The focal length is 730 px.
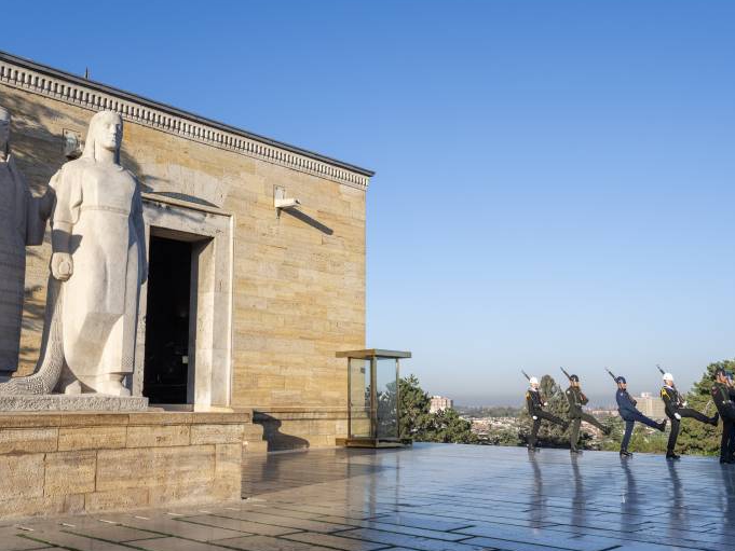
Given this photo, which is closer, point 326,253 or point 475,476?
point 475,476

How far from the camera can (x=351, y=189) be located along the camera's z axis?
739 inches

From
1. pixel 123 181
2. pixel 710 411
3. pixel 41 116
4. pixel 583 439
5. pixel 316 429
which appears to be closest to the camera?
pixel 123 181

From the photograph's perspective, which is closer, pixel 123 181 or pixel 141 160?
pixel 123 181

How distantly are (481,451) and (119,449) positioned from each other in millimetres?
10889

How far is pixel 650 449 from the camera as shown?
39.6 meters

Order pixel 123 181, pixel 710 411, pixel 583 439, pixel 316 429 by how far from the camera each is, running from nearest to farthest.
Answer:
pixel 123 181
pixel 316 429
pixel 583 439
pixel 710 411

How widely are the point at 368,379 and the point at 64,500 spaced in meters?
11.3

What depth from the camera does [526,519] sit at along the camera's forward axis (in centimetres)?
598

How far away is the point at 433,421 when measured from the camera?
1283 inches

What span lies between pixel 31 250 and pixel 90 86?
350 cm

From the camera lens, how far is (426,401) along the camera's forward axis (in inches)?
1267

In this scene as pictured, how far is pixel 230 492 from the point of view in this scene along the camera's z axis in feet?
22.4

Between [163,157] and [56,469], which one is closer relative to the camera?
[56,469]

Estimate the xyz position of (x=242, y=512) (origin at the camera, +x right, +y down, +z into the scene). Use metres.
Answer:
(-1.08, 2.05, 6.17)

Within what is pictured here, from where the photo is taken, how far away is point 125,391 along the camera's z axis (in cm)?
661

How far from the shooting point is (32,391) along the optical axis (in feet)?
19.9

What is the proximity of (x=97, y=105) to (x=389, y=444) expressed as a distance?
9.44 meters

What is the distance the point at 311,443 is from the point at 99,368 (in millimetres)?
10393

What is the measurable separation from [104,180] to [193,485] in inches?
115

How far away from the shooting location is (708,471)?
36.2 ft

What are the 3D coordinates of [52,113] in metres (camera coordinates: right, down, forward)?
(-5.64, -2.89, 12.95)

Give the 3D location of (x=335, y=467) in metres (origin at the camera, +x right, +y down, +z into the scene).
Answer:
(-0.50, 2.96, 11.06)
